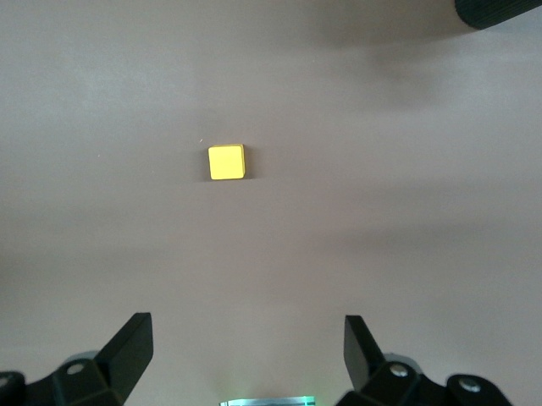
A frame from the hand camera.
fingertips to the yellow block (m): 0.36
